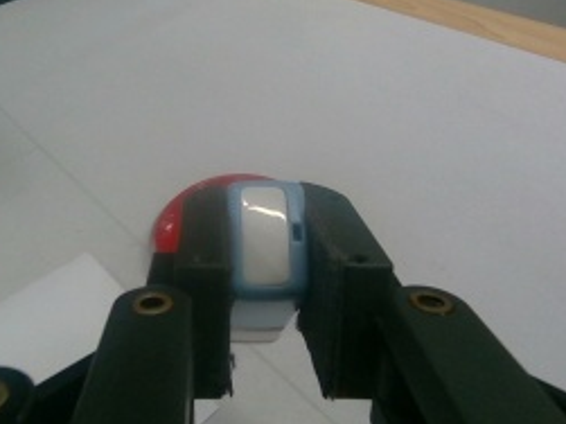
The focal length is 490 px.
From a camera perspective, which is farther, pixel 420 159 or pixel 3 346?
pixel 420 159

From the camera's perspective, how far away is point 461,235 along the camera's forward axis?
0.791ft

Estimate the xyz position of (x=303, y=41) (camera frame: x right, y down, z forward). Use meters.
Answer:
(0.015, -0.132, 0.380)

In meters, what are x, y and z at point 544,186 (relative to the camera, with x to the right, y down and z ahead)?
(0.130, -0.013, 0.266)

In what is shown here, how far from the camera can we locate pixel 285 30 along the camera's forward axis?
392mm

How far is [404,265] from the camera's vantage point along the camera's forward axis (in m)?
0.228

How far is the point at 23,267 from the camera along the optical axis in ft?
0.728

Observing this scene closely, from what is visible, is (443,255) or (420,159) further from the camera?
(420,159)

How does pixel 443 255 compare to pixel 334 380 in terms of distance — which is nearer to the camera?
pixel 334 380

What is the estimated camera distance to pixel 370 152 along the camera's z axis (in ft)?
0.933

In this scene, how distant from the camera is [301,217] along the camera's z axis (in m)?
0.092

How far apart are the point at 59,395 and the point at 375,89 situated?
303 millimetres

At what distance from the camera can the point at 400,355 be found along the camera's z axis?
6.8 cm

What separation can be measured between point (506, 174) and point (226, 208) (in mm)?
220

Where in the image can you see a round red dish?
[172,228]

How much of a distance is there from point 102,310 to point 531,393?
0.604 ft

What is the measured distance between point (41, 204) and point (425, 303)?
0.234 meters

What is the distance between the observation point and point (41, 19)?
1.355 ft
